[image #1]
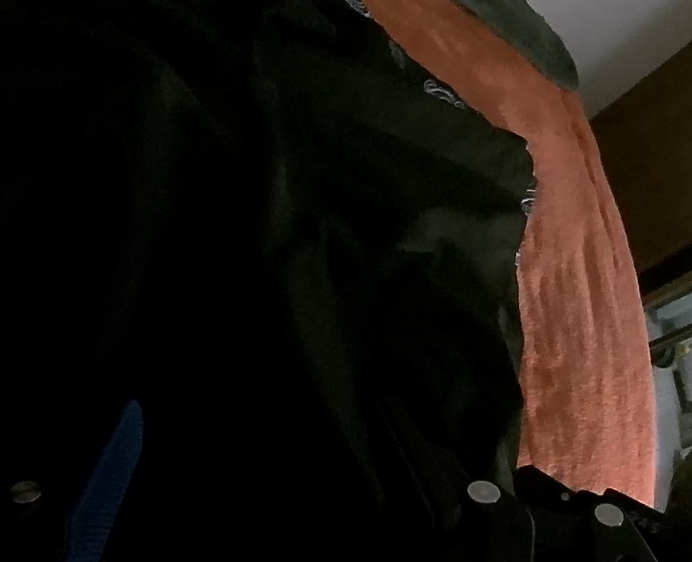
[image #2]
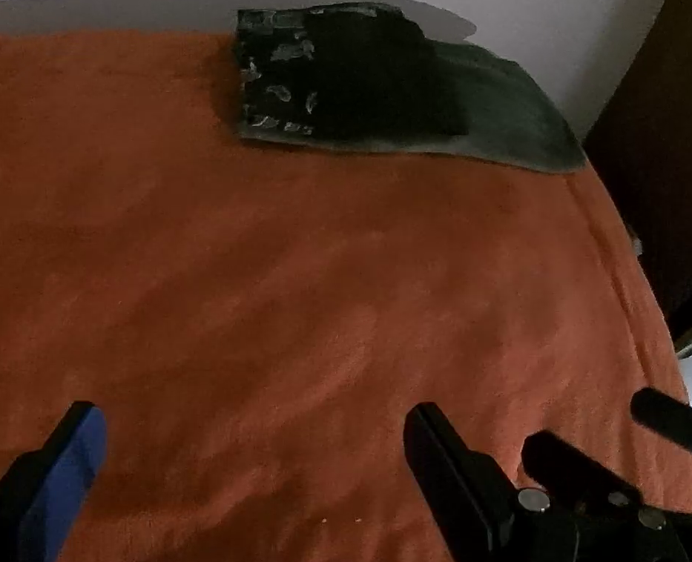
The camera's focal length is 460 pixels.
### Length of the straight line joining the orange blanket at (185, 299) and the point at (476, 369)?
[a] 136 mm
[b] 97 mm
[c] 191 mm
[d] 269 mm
[d] 269 mm

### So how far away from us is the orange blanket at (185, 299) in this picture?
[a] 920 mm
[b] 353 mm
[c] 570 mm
[b] 353 mm

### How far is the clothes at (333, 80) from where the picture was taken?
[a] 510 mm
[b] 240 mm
[a] 510 mm

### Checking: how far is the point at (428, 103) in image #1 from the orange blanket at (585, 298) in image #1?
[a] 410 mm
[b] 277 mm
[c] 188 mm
[b] 277 mm

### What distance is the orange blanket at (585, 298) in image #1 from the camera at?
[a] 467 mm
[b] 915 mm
[a] 467 mm

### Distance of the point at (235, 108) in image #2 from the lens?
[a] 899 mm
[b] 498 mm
[b] 498 mm

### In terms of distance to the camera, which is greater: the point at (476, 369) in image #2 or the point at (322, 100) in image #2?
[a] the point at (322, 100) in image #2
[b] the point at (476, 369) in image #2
[a] the point at (322, 100) in image #2

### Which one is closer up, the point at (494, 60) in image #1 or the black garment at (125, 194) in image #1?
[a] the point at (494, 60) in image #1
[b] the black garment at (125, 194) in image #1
[b] the black garment at (125, 194) in image #1

